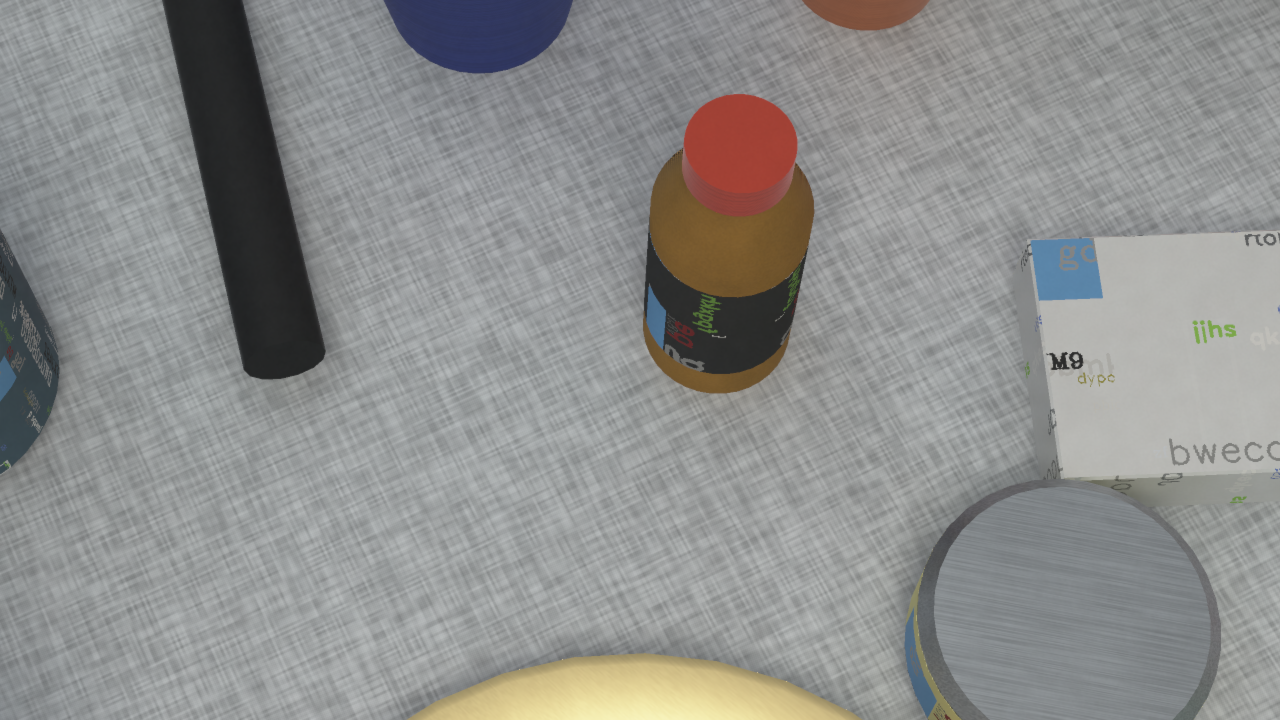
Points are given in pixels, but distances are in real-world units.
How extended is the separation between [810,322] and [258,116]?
0.600ft

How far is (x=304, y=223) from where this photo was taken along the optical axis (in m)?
0.701

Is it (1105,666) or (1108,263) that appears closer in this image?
(1105,666)

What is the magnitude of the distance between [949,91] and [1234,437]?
153mm

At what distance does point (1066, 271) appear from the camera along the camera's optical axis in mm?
671

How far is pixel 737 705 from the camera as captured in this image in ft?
2.045

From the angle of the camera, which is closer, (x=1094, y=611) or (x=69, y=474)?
(x=1094, y=611)

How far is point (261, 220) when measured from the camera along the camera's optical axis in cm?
67.3

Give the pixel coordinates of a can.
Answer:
[1062,612]

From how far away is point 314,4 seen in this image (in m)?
0.734

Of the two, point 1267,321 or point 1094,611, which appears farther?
point 1267,321

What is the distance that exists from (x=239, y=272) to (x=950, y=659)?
239mm

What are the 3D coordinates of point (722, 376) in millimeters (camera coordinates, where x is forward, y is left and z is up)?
(669, -25, -5)

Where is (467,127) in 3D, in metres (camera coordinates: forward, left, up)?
(0.717, 0.056, 0.075)

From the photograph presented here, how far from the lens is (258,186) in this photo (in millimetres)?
678

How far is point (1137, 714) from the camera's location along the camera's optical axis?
0.607m

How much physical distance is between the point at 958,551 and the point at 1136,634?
5.4 cm

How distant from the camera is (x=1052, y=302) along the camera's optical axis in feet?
2.187
